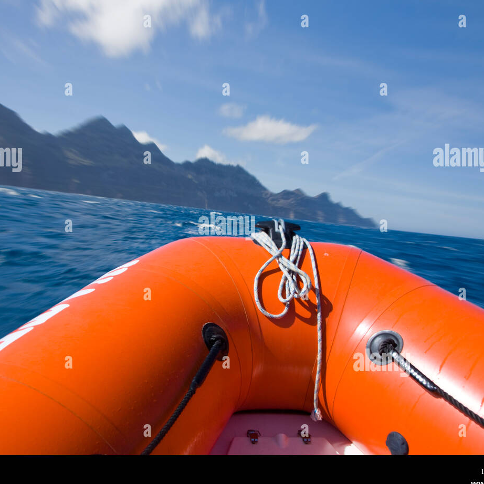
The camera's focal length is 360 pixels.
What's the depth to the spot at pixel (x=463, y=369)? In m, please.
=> 0.690 metres
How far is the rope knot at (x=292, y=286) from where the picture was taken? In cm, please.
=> 87.0 centimetres
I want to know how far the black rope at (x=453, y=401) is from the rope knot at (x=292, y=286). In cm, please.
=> 38.4 centimetres
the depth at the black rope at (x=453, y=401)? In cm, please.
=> 66.7 centimetres
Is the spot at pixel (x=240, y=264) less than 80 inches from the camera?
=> yes
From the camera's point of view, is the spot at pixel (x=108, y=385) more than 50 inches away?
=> no
